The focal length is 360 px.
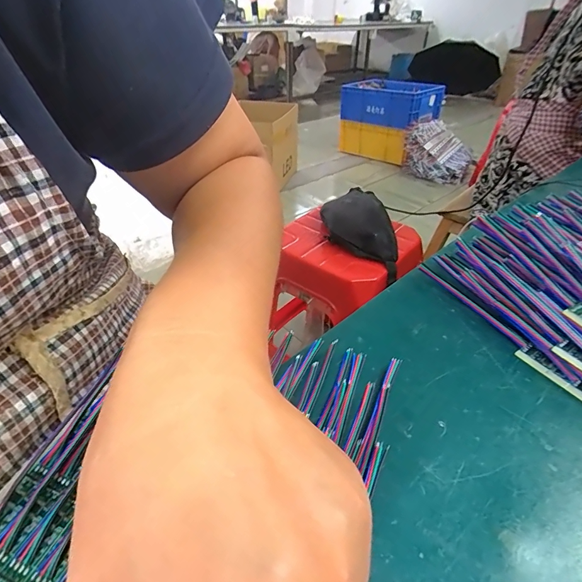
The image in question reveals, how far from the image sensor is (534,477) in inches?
6.99

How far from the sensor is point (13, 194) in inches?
5.42

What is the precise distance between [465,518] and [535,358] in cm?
12.4

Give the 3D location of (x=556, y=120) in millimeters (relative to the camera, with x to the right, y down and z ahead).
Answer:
(527, -339, 714)

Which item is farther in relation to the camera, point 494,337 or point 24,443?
point 494,337

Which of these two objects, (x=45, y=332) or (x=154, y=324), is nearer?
(x=154, y=324)

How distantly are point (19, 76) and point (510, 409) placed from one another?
28.1 centimetres

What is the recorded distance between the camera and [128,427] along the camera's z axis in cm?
10.0

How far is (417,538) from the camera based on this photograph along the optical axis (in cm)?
15.8

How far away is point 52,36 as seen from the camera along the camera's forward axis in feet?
0.460

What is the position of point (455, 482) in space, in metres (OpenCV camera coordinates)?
(0.081, 0.094, 0.177)

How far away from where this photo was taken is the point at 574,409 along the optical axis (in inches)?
8.27

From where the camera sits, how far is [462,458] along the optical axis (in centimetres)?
18.5

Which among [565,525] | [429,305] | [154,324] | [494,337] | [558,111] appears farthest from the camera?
[558,111]

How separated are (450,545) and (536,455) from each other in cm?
7.2

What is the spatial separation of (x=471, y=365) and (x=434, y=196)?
6.874ft

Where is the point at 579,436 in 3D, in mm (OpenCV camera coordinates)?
(156, 79, 195)

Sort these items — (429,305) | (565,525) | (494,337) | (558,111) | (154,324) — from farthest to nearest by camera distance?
(558,111), (429,305), (494,337), (565,525), (154,324)

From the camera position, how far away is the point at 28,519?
161mm

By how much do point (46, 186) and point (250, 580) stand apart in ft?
0.507

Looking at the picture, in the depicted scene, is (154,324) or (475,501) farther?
(475,501)

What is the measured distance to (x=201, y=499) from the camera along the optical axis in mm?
90

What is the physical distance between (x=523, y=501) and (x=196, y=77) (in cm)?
26.8
